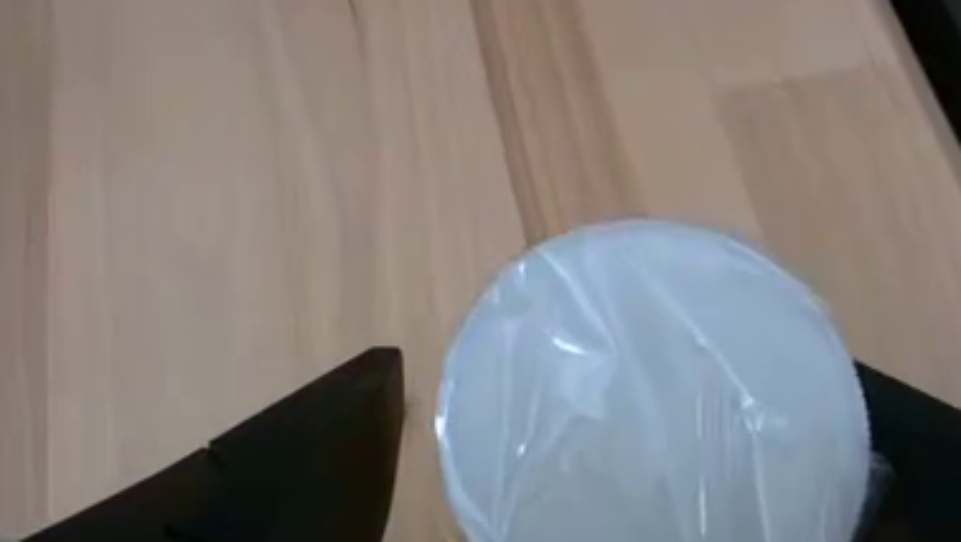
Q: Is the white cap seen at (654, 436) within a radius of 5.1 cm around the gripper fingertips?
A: Yes.
